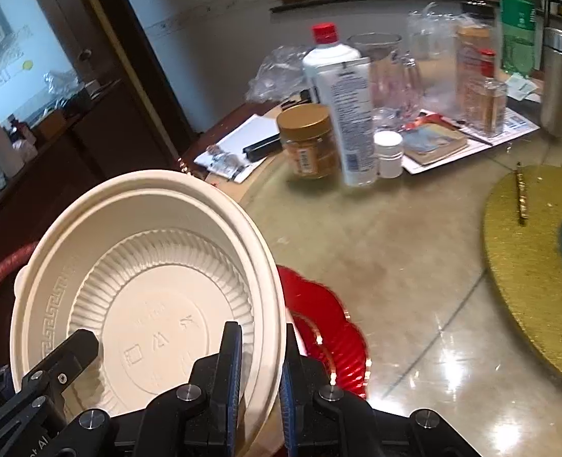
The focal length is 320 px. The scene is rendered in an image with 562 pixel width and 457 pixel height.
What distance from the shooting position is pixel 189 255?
157mm

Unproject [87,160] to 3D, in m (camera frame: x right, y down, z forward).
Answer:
(-0.734, -0.279, 1.034)

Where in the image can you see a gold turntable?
[531, 292]

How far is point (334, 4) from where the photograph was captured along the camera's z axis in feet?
3.885

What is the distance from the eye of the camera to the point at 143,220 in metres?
0.152

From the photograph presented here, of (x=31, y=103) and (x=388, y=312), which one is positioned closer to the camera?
(x=388, y=312)

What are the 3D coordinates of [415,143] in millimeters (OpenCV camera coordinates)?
(185, -118, 394)

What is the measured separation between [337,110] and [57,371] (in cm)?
32.9

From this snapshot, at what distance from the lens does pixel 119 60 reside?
1147 millimetres

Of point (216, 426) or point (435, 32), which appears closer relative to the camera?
point (216, 426)

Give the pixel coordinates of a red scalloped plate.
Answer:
(326, 333)

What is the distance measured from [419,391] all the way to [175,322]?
0.711 feet

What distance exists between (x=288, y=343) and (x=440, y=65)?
468 mm

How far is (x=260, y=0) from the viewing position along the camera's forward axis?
123.9 centimetres

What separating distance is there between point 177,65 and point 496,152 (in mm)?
1694

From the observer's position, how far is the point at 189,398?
7.3cm

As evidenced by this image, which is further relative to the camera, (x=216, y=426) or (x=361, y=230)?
(x=361, y=230)

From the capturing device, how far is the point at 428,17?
1.211 feet

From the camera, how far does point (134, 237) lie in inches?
6.17
